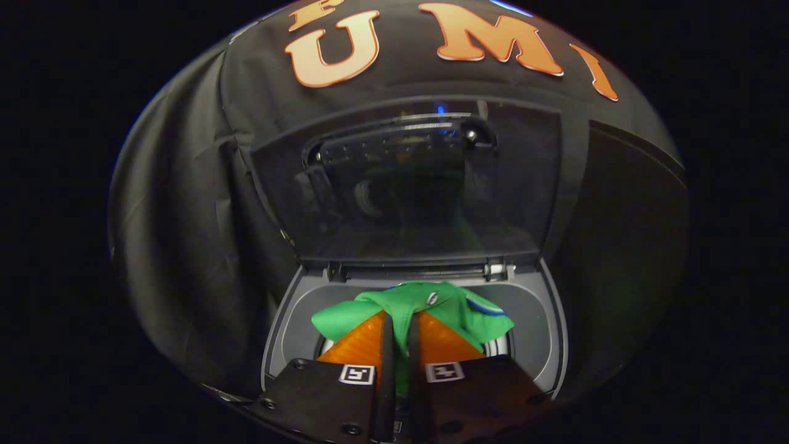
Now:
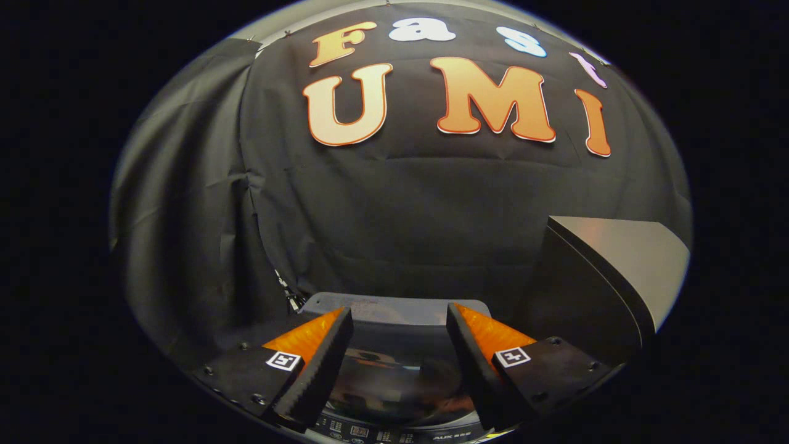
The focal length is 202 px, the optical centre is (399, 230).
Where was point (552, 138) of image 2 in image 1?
[560, 72]
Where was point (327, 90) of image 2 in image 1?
[310, 42]
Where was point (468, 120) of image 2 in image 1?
[470, 49]
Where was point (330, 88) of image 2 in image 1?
[313, 40]
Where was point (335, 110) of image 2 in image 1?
[321, 56]
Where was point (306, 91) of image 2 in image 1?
[287, 49]
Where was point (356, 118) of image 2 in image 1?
[346, 57]
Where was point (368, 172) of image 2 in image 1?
[367, 104]
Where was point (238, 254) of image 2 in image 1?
[237, 219]
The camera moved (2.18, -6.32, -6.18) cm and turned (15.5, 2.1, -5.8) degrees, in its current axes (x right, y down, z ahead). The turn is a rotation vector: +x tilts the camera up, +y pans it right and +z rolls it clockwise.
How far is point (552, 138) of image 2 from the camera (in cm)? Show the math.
Match in image 1: (560, 72)
Lens distortion: too large to triangulate
Estimated depth ≈ 41.3 cm
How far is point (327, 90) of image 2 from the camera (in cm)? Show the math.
Match in image 1: (310, 42)
Lens distortion: too large to triangulate
Estimated depth ≈ 50.5 cm
